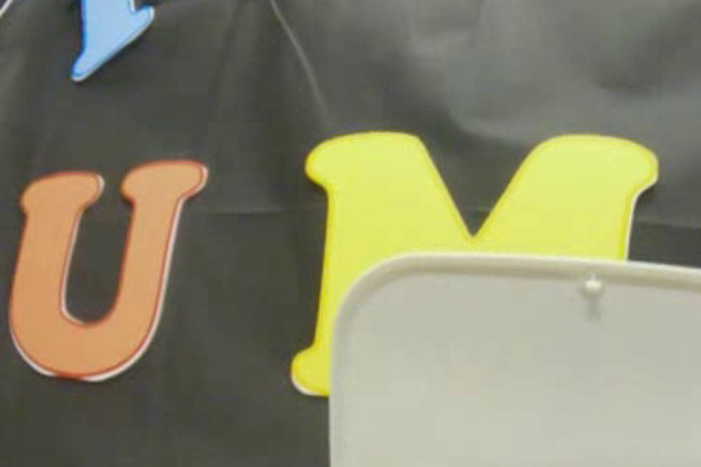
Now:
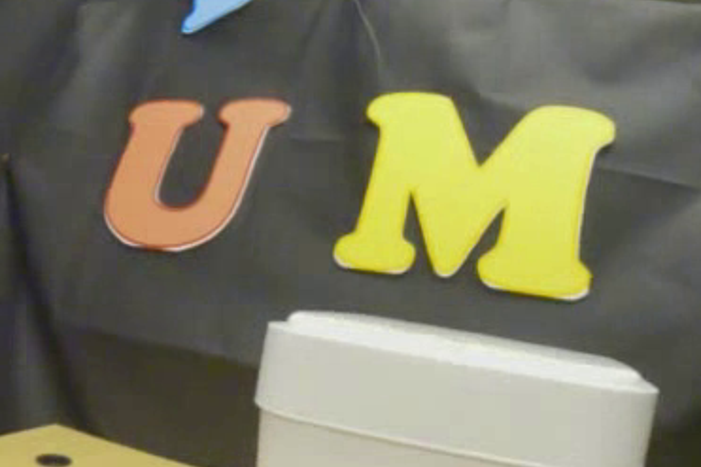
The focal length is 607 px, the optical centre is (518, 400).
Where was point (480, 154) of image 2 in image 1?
[472, 215]
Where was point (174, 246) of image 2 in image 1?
[94, 374]
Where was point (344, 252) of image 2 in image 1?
[303, 372]
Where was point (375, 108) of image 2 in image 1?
[317, 161]
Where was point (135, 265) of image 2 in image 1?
[55, 400]
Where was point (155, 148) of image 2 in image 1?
[54, 241]
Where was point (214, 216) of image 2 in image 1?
[134, 330]
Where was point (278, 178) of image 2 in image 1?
[204, 272]
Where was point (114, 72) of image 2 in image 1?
[2, 144]
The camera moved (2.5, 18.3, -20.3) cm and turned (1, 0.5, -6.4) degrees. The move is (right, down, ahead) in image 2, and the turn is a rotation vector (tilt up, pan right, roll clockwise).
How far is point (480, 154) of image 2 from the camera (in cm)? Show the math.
In image 1: (472, 215)
Lens distortion: too large to triangulate
Depth by eye ≈ 76.1 cm
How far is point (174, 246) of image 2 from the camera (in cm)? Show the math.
In image 1: (94, 374)
Lens distortion: too large to triangulate
Depth by eye ≈ 78.4 cm
